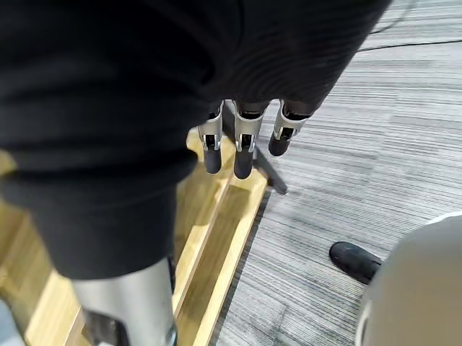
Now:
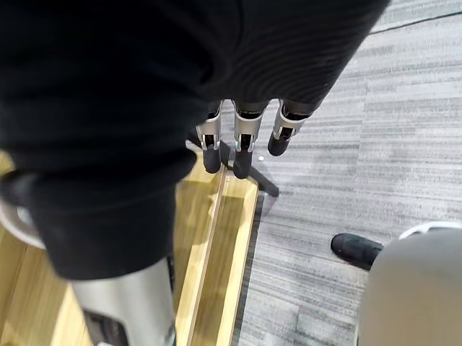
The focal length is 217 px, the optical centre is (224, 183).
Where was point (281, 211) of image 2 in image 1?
[285, 210]
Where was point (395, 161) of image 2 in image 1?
[411, 178]
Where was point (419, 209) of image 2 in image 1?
hidden
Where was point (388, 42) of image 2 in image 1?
[429, 57]
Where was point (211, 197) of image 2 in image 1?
[220, 181]
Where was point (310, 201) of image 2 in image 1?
[316, 205]
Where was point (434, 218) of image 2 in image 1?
hidden
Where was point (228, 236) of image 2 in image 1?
[228, 224]
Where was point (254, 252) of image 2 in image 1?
[251, 246]
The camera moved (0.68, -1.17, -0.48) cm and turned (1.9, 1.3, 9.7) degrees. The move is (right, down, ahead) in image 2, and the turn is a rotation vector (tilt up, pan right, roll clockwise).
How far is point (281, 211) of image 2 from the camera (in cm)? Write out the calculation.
Match in image 1: (285, 210)
Lens distortion: small
Corrected for the turn = (285, 210) rotated by (-1.9, -1.3, -9.7) degrees = (284, 207)
Disparity in y = 207 - 211 = -4 px, too small to triangulate
Depth ≈ 57.8 cm
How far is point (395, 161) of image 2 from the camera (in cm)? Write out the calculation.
Match in image 1: (411, 178)
Lens distortion: small
Corrected for the turn = (411, 178) rotated by (-1.9, -1.3, -9.7) degrees = (399, 155)
Disparity in y = 155 - 161 = -6 px, too small to triangulate
Depth ≈ 48.7 cm
